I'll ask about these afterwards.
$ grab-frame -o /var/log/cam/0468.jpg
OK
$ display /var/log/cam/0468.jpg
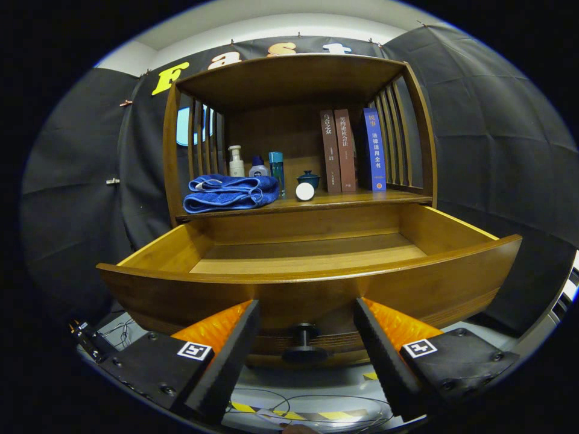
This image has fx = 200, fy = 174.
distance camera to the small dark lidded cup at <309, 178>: 544 millimeters.
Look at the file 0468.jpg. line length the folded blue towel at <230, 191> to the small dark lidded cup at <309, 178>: 254 millimeters.
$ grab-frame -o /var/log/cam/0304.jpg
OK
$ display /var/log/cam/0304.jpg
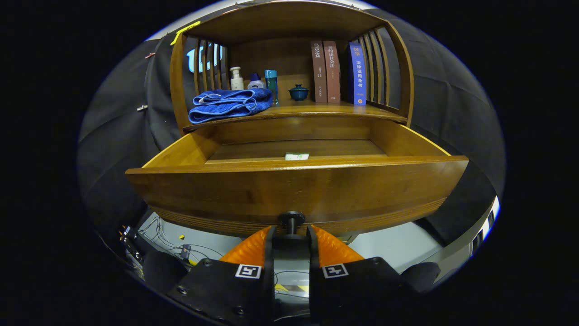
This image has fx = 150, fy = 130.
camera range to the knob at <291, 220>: 141 millimeters.
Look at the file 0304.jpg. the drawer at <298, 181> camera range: 123 millimeters.
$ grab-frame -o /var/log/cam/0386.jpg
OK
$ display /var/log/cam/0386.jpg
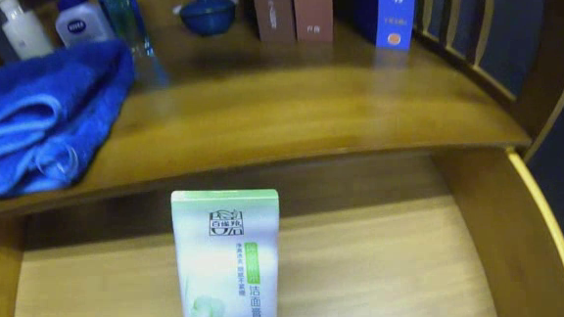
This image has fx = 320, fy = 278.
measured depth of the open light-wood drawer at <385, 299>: 233 millimeters.
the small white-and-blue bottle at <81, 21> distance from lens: 283 millimeters.
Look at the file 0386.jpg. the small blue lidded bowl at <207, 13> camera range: 310 millimeters.
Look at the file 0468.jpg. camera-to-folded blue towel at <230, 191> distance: 366 millimeters.
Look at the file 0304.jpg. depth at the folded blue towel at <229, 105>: 260 millimeters.
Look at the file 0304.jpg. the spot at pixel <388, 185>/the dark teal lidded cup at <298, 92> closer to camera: The spot at pixel <388, 185>.
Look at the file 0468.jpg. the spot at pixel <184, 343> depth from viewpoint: 64 millimeters.
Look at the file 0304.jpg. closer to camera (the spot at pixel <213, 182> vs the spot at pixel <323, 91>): The spot at pixel <213, 182>.
